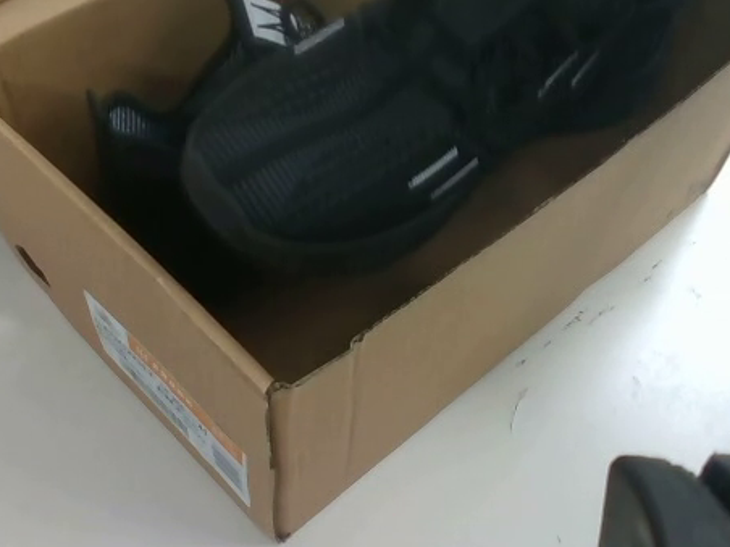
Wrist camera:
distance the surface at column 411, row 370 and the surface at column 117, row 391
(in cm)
I get 15.7 cm.

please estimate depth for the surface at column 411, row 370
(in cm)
It's roughly 38.7 cm from the lens.

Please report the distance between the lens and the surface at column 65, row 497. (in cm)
Depth: 42.8 cm.

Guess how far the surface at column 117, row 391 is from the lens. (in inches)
18.2 in, roughly.

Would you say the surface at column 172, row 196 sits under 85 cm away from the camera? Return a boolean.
true

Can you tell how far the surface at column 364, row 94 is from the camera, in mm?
I'd estimate 396 mm.

